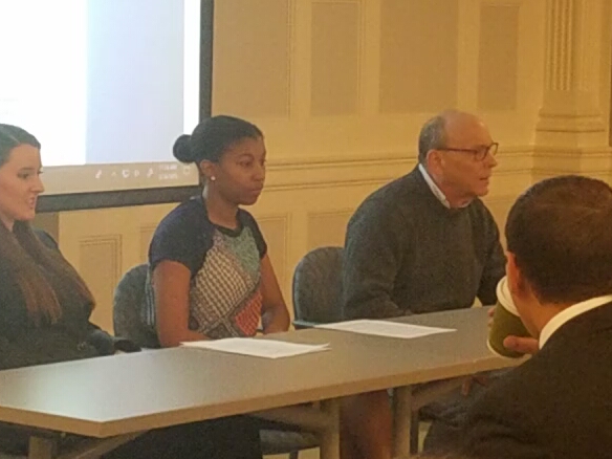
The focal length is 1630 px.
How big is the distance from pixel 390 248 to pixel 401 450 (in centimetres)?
72

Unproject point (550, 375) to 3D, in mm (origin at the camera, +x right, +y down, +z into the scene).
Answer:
(335, 200, 2256)

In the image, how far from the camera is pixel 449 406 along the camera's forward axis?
14.9 ft

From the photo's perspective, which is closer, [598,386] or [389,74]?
[598,386]

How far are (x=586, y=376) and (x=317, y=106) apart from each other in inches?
193

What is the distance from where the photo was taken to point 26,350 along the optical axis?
3.89 m

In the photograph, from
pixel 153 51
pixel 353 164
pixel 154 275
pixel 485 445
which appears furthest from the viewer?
pixel 353 164

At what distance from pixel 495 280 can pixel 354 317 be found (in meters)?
0.55

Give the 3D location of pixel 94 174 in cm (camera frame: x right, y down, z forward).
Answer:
(-69, -18, 532)

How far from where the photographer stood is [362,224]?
474cm

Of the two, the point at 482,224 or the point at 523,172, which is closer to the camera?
the point at 482,224

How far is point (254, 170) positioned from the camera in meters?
4.46

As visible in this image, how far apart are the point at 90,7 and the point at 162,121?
1.50 feet

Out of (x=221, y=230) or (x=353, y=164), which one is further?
(x=353, y=164)

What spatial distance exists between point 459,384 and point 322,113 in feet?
9.72

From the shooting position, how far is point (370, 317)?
4.64m

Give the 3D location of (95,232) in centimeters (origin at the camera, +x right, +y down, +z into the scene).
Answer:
(-81, 1, 623)

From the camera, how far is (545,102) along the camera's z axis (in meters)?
8.28

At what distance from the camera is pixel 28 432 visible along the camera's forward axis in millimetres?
3598

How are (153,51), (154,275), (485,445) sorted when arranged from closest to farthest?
(485,445), (154,275), (153,51)

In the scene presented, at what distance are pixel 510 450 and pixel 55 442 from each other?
4.33 feet

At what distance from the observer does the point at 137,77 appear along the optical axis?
550 centimetres

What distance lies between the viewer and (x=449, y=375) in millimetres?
3788
